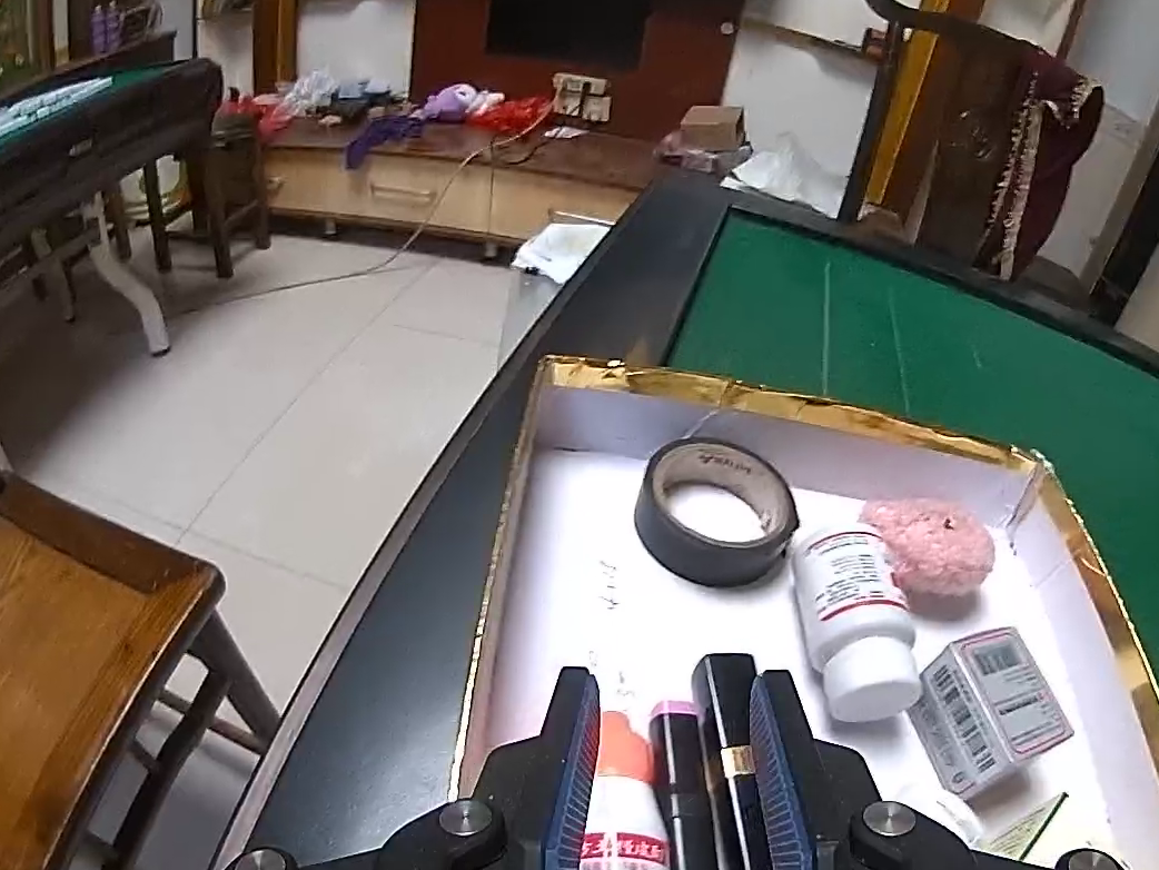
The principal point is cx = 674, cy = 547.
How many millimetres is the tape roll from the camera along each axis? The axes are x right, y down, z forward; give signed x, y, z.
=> (7, -26, 259)
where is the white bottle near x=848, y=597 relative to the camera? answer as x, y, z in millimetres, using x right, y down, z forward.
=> (55, 21, 207)
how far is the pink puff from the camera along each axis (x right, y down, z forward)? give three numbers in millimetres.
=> (99, 8, 238)
